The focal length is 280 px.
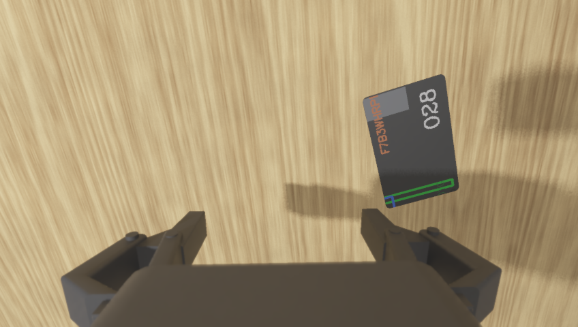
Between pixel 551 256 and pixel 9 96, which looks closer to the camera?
pixel 9 96

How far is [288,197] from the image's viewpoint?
213mm

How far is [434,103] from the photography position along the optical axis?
0.189 m

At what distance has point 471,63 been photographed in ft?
0.594

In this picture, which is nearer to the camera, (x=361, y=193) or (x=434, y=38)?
(x=434, y=38)

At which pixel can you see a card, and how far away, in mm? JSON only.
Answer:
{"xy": [413, 141], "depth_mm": 197}

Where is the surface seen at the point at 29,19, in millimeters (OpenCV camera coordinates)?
(-159, -88, 174)

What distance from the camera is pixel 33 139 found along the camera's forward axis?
0.654 ft

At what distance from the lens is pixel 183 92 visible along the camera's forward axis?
0.617ft

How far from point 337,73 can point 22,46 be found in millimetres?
199

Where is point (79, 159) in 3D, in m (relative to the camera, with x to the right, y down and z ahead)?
(-0.150, -0.003, 0.204)

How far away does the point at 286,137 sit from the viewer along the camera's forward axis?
0.198 m

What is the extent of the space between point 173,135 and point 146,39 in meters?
0.062

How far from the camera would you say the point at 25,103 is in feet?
0.627

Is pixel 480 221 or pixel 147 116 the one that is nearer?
pixel 147 116

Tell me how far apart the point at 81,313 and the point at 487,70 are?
0.775 ft

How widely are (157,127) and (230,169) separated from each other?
0.187 ft

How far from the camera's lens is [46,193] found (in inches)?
8.40
